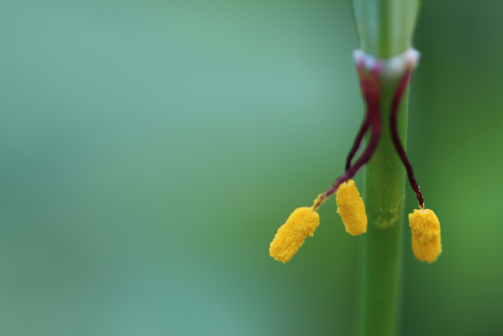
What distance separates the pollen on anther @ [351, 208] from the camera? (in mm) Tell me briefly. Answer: Close to 68 millimeters.
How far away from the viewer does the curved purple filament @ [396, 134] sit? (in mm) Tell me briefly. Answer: Somewhere near 63 millimeters.
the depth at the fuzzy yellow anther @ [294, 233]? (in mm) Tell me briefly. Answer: The depth is 69 millimeters.
